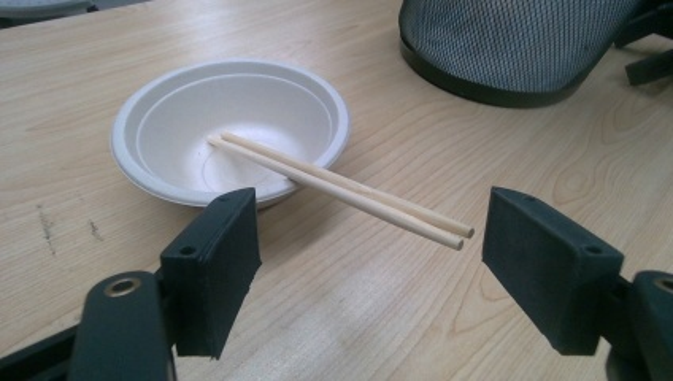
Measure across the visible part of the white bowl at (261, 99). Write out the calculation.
Real span ≈ 13.0 cm
Edges: (111, 133), (348, 133)
Span in pixels = 348 − 111 = 237 px
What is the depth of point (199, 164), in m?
0.227
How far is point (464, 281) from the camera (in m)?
0.189
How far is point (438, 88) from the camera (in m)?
0.319
